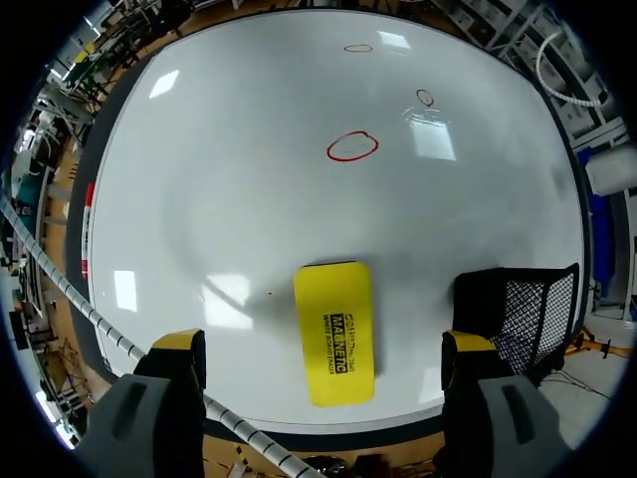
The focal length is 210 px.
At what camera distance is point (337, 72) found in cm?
17.0

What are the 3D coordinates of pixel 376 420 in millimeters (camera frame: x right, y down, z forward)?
(53, 176, 149)

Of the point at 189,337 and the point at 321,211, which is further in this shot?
the point at 321,211

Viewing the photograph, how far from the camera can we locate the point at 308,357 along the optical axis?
0.131 meters

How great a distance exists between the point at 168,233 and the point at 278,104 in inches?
6.33

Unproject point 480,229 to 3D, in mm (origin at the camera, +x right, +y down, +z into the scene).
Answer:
(152, -14, 162)

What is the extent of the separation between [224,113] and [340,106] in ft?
0.384

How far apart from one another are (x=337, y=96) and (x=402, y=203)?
0.122 m

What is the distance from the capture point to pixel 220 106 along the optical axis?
16.6cm

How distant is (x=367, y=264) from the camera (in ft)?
0.520

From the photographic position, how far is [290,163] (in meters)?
0.163

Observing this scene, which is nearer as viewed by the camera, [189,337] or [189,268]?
[189,337]

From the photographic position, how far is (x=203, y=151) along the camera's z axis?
16.2 centimetres

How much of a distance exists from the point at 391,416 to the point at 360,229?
18.9 centimetres

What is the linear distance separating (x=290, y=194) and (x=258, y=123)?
0.261ft

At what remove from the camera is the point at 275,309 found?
155mm

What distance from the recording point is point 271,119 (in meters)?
0.165

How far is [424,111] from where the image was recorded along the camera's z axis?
0.169m

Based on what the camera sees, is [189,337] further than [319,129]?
No

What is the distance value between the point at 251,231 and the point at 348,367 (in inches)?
4.96

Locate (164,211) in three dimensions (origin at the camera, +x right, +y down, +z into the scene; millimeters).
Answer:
(-153, -31, 158)
